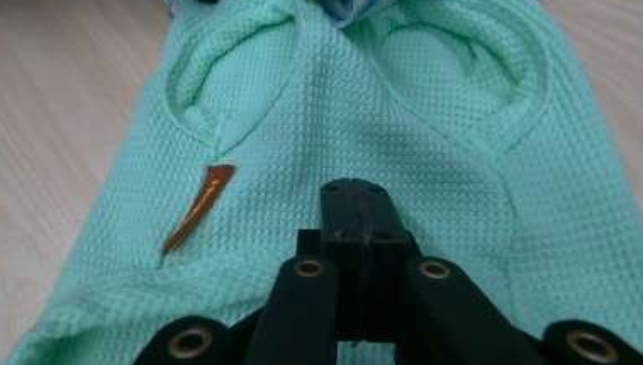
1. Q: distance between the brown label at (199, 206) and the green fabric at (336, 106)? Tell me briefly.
Straight line: 5.5cm.
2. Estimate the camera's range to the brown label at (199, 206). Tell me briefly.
About 10.8cm from the camera.
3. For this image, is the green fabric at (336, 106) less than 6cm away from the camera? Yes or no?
no
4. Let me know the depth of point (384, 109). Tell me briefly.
That's 12.1cm.
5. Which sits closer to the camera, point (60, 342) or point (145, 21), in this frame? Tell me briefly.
Point (60, 342), I think.
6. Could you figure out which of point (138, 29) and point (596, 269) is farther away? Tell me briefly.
Point (138, 29), I'd say.
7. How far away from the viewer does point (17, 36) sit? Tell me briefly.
Maybe 17.2cm.
